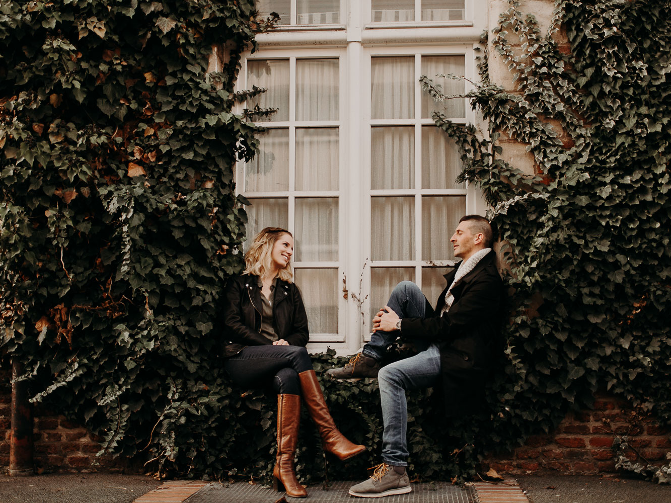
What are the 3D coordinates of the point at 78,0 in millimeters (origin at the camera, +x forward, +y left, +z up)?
(4042, 1745, 1706)

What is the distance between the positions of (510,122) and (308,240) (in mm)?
1673

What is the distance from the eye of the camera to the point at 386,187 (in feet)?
15.0

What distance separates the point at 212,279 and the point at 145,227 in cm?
58

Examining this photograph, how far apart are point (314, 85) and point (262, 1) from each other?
0.79m

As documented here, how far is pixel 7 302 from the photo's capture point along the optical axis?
4.15 m

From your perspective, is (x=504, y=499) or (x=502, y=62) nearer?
(x=504, y=499)

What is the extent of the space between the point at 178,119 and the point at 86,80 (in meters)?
0.68

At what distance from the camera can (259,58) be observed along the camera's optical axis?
4671mm

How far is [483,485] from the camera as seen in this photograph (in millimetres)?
3797

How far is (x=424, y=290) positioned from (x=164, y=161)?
210 centimetres

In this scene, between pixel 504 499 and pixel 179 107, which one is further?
pixel 179 107

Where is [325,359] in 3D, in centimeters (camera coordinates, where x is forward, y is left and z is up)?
(425, 7, -76)

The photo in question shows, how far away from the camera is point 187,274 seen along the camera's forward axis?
4081mm

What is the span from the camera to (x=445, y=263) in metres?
4.47

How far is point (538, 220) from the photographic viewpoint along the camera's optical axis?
4.04 m

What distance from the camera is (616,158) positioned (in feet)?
13.0

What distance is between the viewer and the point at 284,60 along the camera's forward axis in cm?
470

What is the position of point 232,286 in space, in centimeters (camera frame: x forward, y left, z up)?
(415, 71, -25)

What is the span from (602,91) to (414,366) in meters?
2.23

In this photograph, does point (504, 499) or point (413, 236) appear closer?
point (504, 499)
